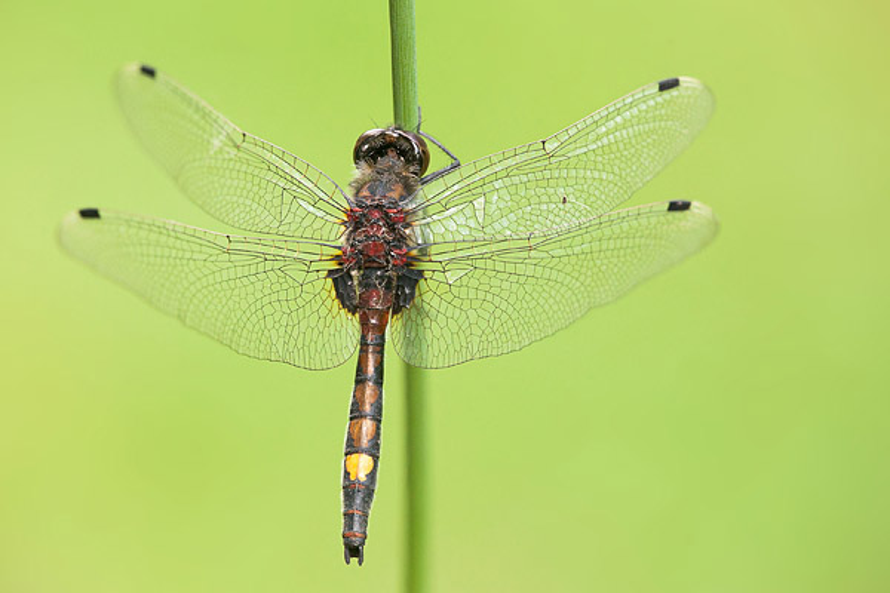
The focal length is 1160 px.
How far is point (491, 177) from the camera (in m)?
0.103
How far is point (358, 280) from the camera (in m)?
0.105
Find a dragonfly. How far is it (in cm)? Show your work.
Position in the image: (395, 242)
Edge pixels: (74, 255), (715, 220)
Size in the image = √((715 - 74)² + (255 - 220)²) = 642 px
True size ≈ 5.7 cm
Distance = focal length · true size / size in the image = 1160 · 5.7 / 642 = 10.3 cm
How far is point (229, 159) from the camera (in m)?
0.105
